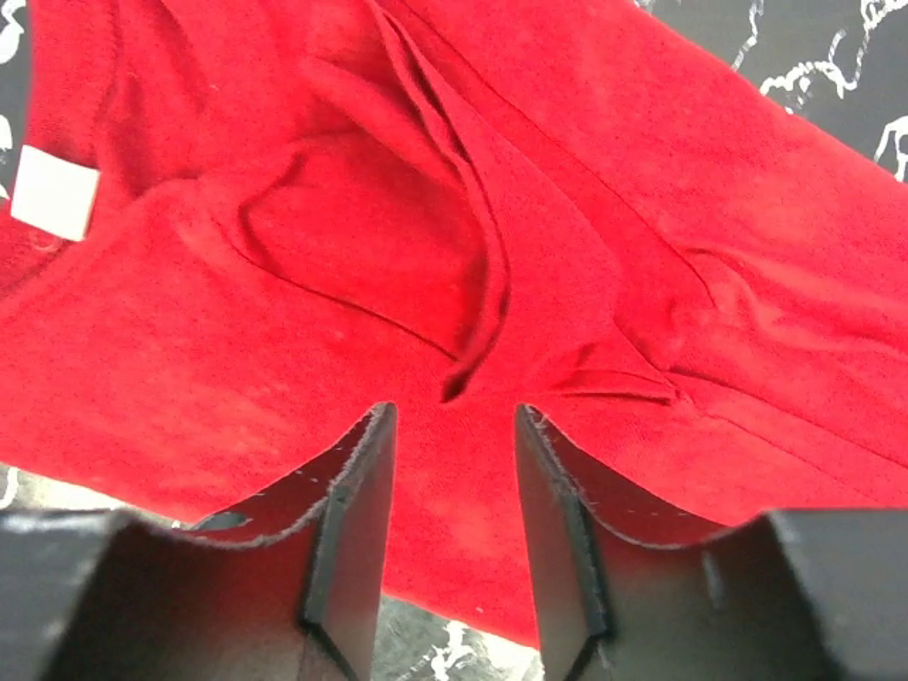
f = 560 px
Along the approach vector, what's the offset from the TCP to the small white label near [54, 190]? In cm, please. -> Roughly 7.9 cm.
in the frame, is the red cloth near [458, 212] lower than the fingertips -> No.
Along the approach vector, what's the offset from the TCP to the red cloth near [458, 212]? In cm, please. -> Roughly 8.1 cm.
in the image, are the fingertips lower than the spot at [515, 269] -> Yes.
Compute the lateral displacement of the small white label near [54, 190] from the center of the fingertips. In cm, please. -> Looks like 13.5 cm to the left.
